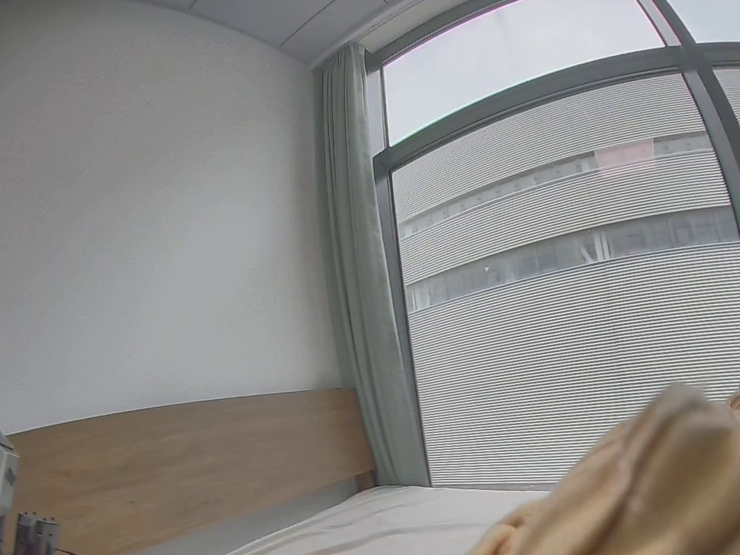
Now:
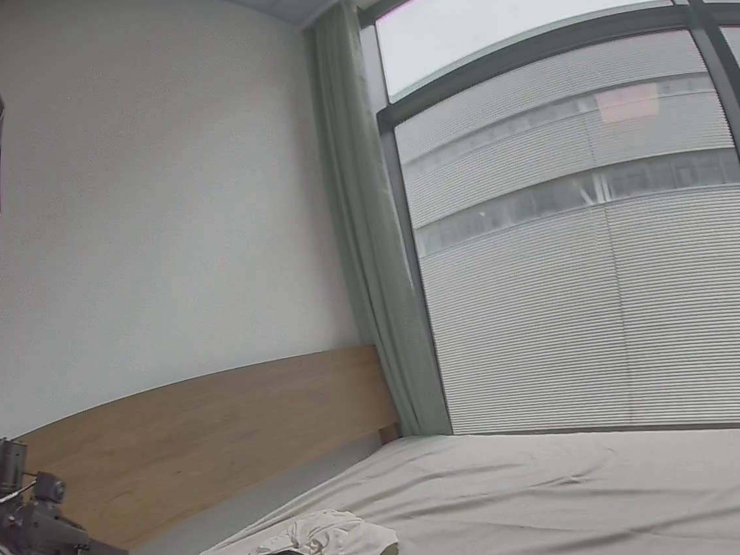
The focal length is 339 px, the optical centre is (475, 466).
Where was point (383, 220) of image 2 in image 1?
[370, 262]
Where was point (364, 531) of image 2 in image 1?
out of view
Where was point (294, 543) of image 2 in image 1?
out of view
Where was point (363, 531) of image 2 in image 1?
out of view
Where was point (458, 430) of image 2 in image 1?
[437, 481]
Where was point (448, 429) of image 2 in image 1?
[425, 480]
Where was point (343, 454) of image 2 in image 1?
[312, 500]
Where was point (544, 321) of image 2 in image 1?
[527, 371]
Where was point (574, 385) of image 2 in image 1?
[557, 439]
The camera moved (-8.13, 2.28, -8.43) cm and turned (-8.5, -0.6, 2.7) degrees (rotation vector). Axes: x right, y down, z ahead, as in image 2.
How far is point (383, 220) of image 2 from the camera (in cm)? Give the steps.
In image 1: (370, 262)
Lens distortion: too large to triangulate
Estimated depth: about 121.6 cm
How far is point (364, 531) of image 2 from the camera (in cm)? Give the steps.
In image 1: out of view, so can't triangulate
Estimated depth: about 71.3 cm
